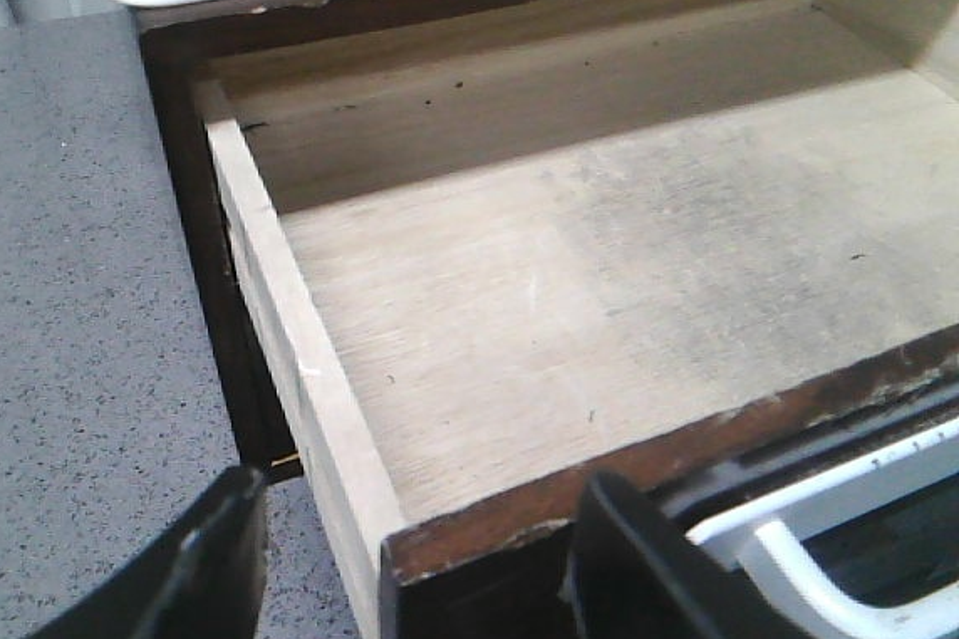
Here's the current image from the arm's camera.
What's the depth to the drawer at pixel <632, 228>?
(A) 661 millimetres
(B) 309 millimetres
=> B
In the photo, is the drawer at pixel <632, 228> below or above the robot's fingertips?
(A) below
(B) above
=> B
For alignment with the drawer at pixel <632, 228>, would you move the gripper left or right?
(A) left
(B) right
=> B
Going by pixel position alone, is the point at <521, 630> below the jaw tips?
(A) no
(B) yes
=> B
